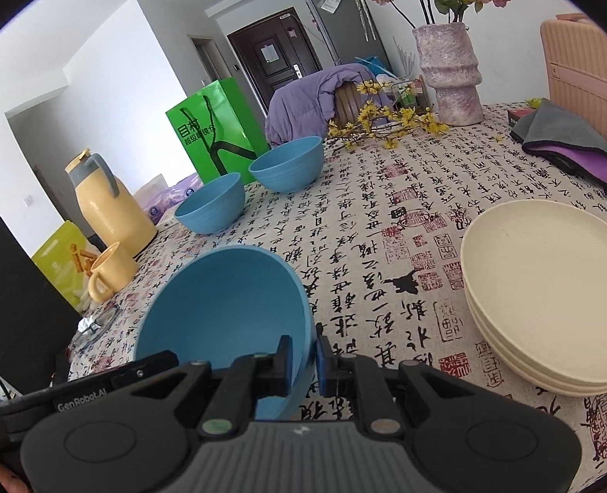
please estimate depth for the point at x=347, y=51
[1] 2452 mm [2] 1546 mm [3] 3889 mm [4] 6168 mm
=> 1
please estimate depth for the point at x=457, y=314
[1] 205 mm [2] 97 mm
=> 1
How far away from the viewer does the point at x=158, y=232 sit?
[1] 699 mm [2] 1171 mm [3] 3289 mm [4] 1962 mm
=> 1
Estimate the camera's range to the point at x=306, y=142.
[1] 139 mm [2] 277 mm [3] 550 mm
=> 3
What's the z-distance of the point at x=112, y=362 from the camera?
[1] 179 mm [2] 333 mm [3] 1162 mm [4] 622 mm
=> 2
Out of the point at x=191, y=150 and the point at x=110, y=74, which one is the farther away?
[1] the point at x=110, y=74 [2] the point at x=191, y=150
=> 1
